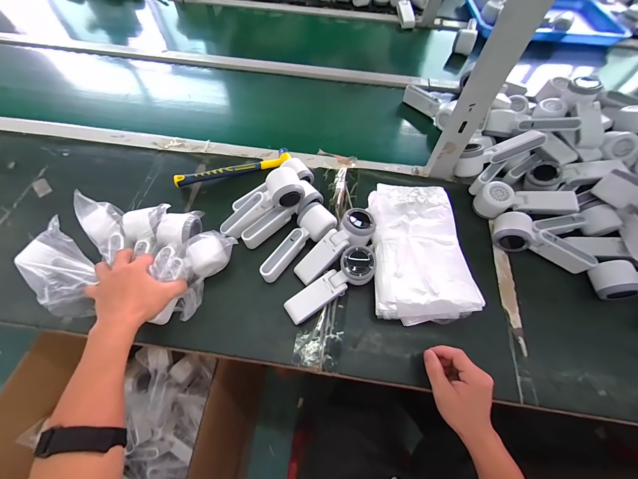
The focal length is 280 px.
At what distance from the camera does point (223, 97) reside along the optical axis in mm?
742

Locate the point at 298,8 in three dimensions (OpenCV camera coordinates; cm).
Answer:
(-7.1, -80.6, 98.9)

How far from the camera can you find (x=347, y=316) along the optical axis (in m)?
0.471

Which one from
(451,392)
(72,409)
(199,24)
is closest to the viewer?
(72,409)

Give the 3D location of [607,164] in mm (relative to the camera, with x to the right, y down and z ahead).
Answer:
(548, -142, 538)

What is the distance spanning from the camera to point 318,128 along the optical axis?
27.24 inches

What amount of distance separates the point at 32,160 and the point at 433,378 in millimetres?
899

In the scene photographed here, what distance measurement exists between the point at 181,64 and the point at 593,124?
1.008 m

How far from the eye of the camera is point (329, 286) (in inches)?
18.32

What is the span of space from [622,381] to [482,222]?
324 mm

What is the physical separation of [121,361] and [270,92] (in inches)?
27.04

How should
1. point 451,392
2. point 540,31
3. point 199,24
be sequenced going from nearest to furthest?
point 451,392
point 540,31
point 199,24

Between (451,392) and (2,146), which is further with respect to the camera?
(2,146)

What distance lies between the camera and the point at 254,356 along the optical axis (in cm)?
44.3

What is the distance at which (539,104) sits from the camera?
63.0 cm

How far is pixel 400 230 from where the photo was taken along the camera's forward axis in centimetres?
48.4

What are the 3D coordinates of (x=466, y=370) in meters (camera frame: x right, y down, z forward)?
(0.198, 0.176, 0.380)

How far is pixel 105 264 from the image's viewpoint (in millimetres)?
444

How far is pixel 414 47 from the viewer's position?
40.73 inches

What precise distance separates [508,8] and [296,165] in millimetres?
376

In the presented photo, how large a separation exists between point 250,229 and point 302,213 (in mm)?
98

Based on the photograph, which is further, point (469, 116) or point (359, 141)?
point (359, 141)

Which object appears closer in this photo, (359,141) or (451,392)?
(451,392)
